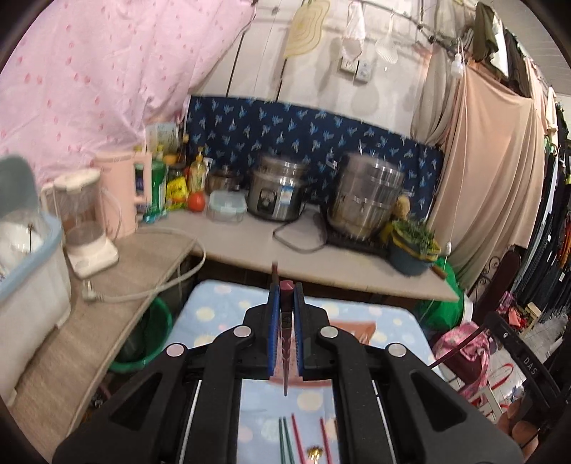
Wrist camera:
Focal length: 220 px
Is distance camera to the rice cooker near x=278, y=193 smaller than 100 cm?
yes

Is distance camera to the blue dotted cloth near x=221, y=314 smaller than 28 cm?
no

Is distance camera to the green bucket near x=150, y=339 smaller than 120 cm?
yes

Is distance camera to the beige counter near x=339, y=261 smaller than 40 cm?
no

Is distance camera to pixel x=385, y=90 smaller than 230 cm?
yes

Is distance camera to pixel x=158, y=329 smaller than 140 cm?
yes

